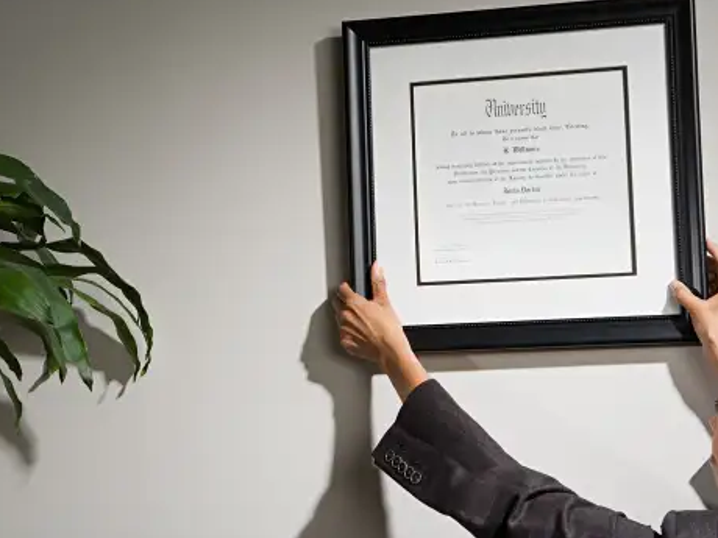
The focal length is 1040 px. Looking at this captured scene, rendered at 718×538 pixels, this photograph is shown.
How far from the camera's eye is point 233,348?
145 cm

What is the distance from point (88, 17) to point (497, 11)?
60 centimetres

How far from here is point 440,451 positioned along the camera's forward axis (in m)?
1.24

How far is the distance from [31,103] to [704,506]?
1101 millimetres

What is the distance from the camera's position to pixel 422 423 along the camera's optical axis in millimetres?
1263

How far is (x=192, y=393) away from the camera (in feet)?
4.78

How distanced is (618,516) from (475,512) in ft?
0.53

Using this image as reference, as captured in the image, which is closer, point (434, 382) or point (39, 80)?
point (434, 382)

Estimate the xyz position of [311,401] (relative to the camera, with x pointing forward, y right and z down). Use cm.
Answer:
(143, -7, 18)

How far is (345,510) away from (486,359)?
283 millimetres

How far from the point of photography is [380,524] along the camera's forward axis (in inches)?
55.5

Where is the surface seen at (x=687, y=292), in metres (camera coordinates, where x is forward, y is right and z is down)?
(1.34, 0.43, 0.03)

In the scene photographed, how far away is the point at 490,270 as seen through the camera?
1.40m

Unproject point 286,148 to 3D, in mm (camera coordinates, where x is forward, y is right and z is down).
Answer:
(1467, -103, -170)

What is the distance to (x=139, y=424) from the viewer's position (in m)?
1.47

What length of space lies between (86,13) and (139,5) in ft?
0.27

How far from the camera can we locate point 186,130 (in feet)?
4.89

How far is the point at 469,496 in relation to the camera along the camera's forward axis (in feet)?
3.89

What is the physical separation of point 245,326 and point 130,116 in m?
0.35
